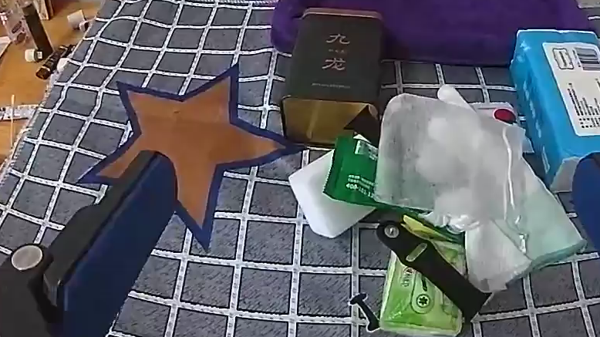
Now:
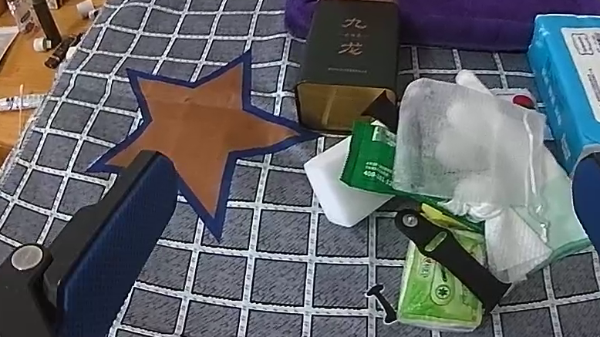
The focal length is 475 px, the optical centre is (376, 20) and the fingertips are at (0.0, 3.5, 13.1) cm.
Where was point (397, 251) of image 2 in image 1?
[379, 262]
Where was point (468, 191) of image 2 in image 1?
[448, 204]
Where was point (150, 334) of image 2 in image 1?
out of view
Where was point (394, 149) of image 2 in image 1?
[376, 163]
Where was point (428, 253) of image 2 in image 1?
[409, 263]
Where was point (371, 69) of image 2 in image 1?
[354, 84]
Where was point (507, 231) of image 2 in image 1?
[486, 242]
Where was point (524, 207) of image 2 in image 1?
[503, 219]
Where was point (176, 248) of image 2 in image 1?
[164, 257]
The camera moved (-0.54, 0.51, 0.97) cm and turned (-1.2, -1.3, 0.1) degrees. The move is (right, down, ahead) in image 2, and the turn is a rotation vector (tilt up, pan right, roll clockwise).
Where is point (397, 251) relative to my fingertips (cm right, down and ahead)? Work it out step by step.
Same point in image 1: (379, 262)
Lens distortion: too large to triangulate
Depth ≈ 31.5 cm
Right of the camera ≈ 1.5 cm
Down from the camera ≈ 16.8 cm
Offset = (right, down, depth) − fingertips = (1.5, 16.8, 31.5) − (0.0, 3.5, 13.1) = (1.5, 13.3, 18.4) cm
Would the fingertips close on that exact spot? no
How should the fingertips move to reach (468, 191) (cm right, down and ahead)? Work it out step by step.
Same point in image 1: (448, 204)
Lens distortion: too large to triangulate
Depth ≈ 30.7 cm
Right of the camera ≈ 6.3 cm
Down from the camera ≈ 11.7 cm
Offset = (right, down, depth) − fingertips = (6.3, 11.7, 30.7) − (0.0, 3.5, 13.1) = (6.3, 8.2, 17.6) cm
Would the fingertips close on that exact spot? no
